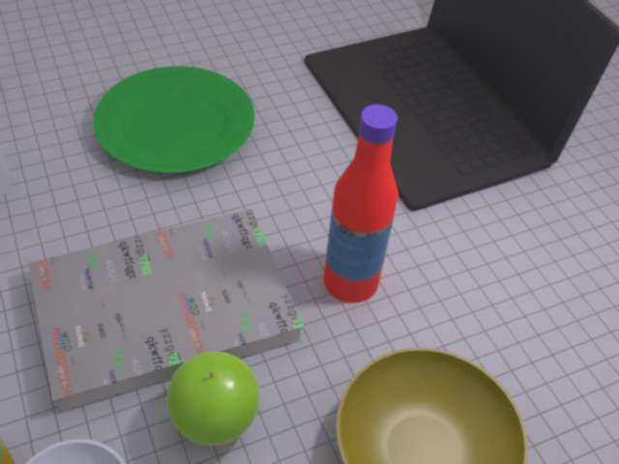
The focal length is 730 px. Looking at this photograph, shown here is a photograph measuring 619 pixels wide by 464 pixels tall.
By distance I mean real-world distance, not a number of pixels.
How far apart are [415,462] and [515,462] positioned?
0.086 metres

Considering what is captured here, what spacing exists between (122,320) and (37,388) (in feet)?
0.322

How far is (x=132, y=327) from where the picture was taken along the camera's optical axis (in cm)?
70.5

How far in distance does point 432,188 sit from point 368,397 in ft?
0.955

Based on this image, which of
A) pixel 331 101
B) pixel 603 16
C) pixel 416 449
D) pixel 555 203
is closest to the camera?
pixel 416 449

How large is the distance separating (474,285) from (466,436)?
17.9 centimetres

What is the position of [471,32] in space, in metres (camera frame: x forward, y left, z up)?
(0.990, -0.218, 0.269)

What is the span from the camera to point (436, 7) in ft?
3.436

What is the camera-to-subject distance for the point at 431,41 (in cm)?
105.4

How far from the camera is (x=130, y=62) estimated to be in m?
1.004

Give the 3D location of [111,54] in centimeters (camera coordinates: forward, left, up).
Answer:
(101.2, 27.3, 24.5)

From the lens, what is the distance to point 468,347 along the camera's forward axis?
74.3 centimetres

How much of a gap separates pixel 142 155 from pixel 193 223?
14.1 centimetres

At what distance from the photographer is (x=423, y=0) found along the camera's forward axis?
1144mm

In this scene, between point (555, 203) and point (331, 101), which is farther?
point (331, 101)

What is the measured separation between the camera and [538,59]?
0.888 meters

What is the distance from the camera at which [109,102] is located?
36.31 inches

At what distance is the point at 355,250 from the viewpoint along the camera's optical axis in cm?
70.2

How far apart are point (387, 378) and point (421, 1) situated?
67.8 centimetres

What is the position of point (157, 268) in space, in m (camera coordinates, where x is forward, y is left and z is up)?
(0.751, 0.156, -0.037)

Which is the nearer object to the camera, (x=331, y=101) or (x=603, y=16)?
(x=603, y=16)

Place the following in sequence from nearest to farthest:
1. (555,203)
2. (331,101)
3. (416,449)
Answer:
(416,449) → (555,203) → (331,101)

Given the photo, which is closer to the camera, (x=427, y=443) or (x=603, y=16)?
(x=427, y=443)
